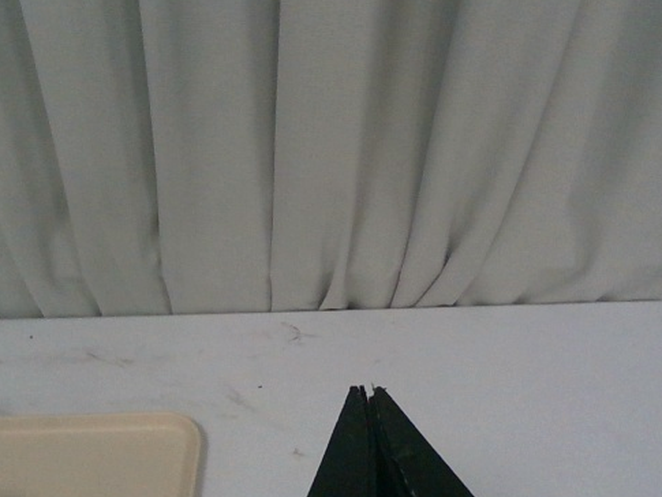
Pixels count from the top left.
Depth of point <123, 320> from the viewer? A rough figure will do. ~55 cm
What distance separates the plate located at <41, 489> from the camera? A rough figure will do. ~37 cm
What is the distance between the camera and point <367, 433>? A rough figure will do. ~8 cm
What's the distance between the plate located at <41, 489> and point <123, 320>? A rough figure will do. ~20 cm
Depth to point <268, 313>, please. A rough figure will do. ~56 cm
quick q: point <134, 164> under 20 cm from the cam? nope
